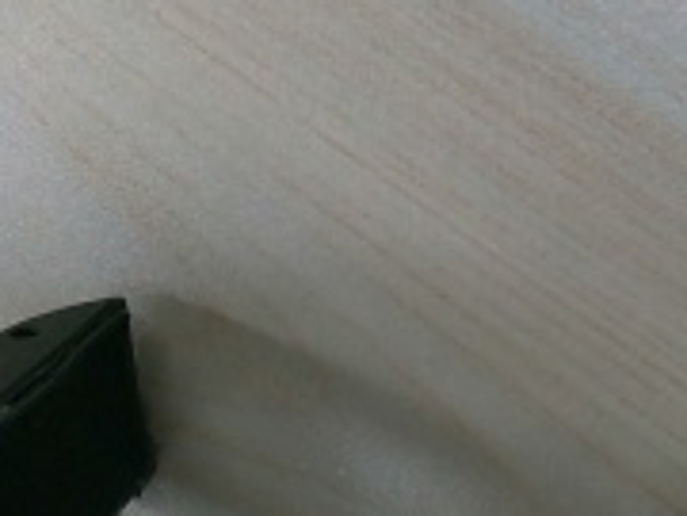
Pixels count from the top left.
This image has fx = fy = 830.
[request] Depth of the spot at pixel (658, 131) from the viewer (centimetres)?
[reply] About 8.9 cm.
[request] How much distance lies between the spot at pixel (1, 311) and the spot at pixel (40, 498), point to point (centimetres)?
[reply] Somewhere around 3.8 cm.
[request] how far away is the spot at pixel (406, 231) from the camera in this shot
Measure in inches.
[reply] Estimated at 3.8 in.
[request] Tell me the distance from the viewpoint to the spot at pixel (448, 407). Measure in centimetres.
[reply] 9.7 cm or so.
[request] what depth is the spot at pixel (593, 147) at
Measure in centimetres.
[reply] 9.1 cm.
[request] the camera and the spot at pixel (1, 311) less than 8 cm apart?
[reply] No
